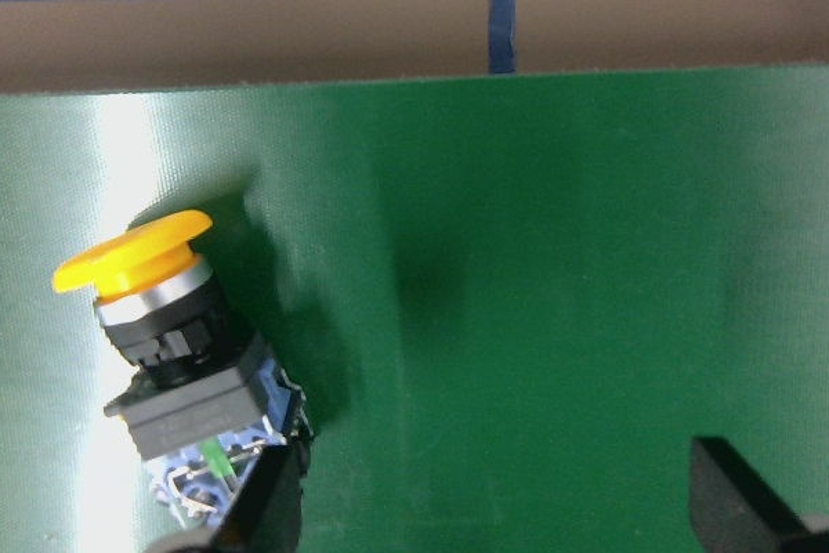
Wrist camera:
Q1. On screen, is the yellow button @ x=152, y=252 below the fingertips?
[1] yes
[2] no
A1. [2]

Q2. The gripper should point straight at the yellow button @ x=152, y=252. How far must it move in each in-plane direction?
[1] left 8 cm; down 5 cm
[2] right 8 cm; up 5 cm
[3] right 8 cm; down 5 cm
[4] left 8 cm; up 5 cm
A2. [4]

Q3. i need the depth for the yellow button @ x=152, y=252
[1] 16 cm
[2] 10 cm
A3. [1]

